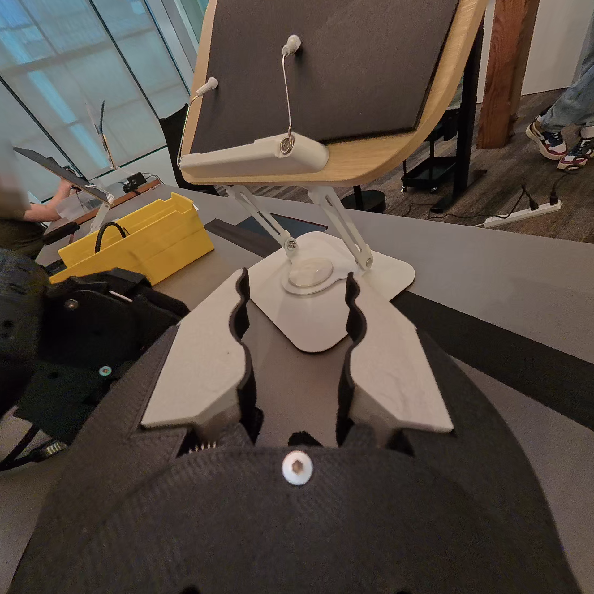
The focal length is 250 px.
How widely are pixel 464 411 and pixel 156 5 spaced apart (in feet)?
19.809

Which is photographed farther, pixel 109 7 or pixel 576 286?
pixel 109 7

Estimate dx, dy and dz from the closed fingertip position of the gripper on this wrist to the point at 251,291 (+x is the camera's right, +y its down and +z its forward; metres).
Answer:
(-0.067, 0.007, 0.211)

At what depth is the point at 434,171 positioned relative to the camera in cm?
186.5

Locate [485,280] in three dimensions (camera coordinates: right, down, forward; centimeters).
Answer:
(18.9, -1.6, 25.0)

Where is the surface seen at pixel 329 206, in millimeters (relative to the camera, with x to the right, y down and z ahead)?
(29, -80, 222)

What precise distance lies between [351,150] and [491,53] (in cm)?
254.1

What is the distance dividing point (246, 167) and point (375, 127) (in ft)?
0.351

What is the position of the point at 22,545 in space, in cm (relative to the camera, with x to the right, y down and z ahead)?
(-22.7, 20.5, 20.6)

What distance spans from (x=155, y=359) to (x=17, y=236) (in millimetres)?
2448

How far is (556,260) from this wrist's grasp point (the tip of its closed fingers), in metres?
0.266

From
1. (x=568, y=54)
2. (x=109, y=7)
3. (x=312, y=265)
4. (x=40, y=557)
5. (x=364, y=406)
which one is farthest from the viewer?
(x=109, y=7)

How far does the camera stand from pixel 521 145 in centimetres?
188.2

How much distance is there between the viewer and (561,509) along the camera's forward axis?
130mm

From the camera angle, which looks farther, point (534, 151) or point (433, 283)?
point (534, 151)

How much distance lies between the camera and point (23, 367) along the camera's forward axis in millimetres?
77

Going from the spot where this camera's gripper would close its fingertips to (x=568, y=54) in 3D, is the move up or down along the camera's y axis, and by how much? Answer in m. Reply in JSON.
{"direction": "up", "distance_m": 2.200}

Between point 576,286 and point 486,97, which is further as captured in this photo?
point 486,97

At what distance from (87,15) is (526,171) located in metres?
5.561

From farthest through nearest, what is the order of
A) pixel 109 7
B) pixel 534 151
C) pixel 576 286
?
pixel 109 7
pixel 534 151
pixel 576 286

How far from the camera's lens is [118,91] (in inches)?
150.64

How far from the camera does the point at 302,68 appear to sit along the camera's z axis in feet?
0.567

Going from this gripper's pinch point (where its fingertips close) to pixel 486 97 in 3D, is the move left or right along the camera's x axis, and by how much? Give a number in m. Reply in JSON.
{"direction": "right", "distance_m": 1.398}

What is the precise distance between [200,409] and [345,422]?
0.523ft

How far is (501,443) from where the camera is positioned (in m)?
0.058

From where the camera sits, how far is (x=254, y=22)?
8.77 inches

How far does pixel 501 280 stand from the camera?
0.802 ft
